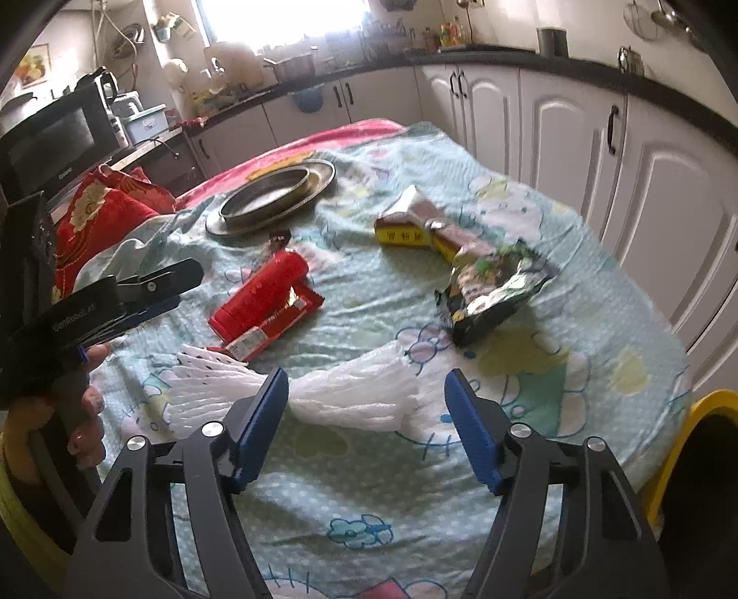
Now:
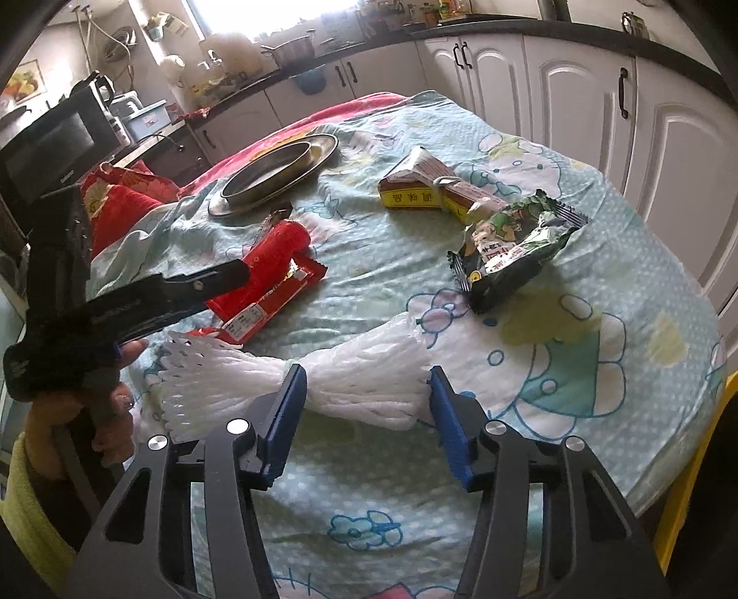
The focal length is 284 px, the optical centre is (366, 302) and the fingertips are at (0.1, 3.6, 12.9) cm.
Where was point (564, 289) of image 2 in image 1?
[537, 327]
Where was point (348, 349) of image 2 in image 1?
[342, 368]
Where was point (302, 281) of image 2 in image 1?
[301, 310]
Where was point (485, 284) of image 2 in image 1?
[466, 323]
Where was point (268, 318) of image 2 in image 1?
[269, 342]
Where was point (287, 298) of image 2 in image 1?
[287, 325]
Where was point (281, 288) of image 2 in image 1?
[281, 314]
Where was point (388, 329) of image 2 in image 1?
[379, 352]
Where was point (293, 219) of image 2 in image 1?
[291, 247]
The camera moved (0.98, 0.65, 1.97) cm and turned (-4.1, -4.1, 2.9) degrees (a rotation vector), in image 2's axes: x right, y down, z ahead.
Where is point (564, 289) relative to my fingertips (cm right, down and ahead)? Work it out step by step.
Match in image 1: (537, 327)
Lens distortion: too large to triangulate
Depth ~ 12.9 cm
Right of the camera ~ 10.9 cm
Down from the camera ~ -0.8 cm
From the fingertips = (right, down, depth) - fingertips = (10.9, -0.8, 12.9) - (0.1, 3.6, 12.9) = (10.8, -4.4, 0.0) cm
Would closing now pinch that exact spot? no
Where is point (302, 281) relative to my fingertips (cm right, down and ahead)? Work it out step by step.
Match in image 1: (301, 310)
Lens distortion: small
Without the rotation = (301, 310) rotated by (4.1, 4.1, -2.9) degrees = (322, 292)
Shift in x = 322 - 302 = 20 px
Pixels from centre = 322 - 366 = -44 px
Depth = (focal length * move right - pixels from centre * move ahead) / shift = (284 * 0.98 - (-44) * 1.97) / 20 = (278.32 - (-86.68)) / 20 = 365 / 20 = 18.2 cm
Right of the camera = (x - centre x) * depth / focal length = (302 - 366) * 18.2 / 284 = -4.1 cm
Down from the camera = (y - centre y) * depth / focal length = (281 - 302) * 18.2 / 284 = -1.3 cm
From the fingertips = (right, down, depth) - fingertips = (-4.1, -1.3, 18.2) - (0.1, 3.6, 12.9) = (-4.2, -4.9, 5.3) cm
Would closing now pinch that exact spot? no
